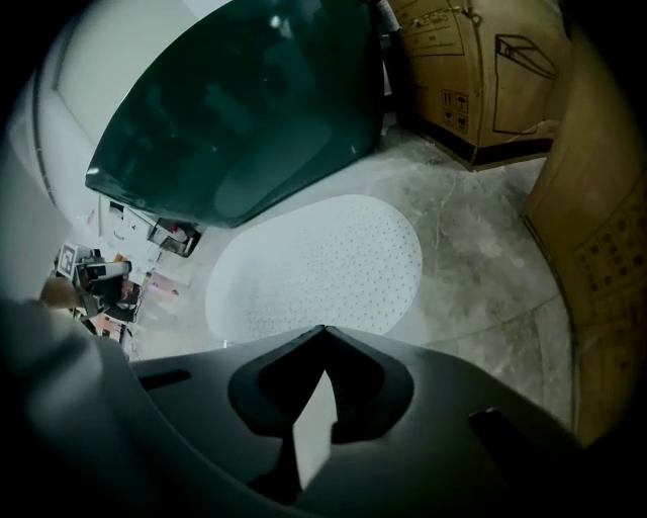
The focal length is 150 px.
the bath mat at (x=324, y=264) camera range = 38.0 cm.
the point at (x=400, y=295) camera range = 27.8 cm.
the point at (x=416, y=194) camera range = 36.2 cm.
